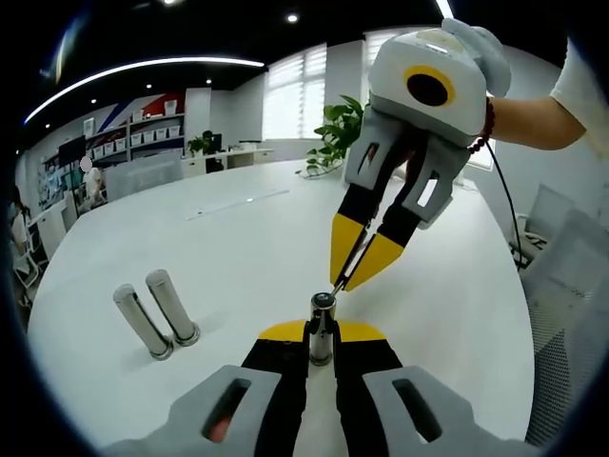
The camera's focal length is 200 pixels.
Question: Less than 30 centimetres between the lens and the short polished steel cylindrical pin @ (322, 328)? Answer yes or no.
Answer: yes

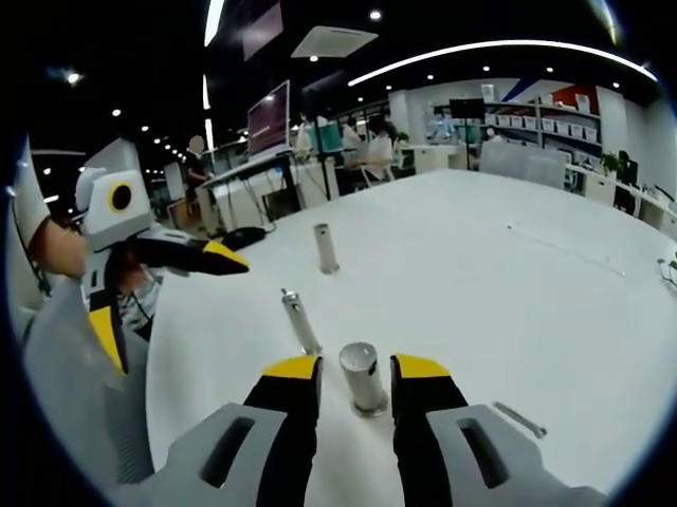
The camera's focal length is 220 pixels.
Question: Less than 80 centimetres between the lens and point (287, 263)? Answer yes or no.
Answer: yes

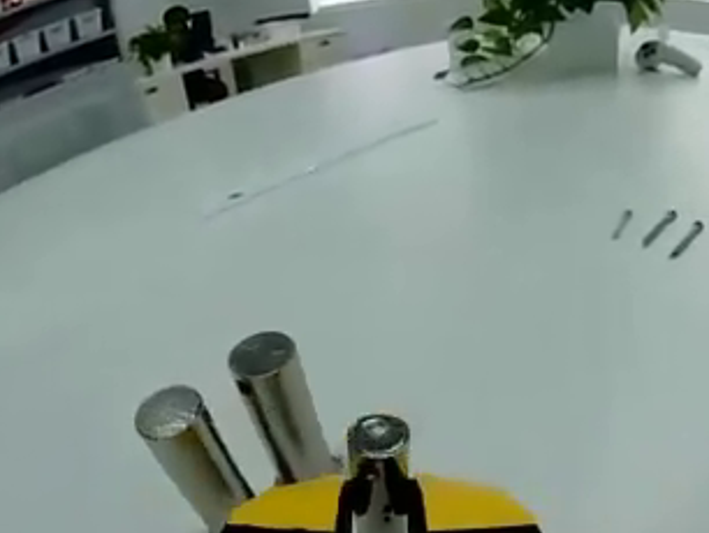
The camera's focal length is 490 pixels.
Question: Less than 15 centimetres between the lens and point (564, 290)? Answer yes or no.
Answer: no

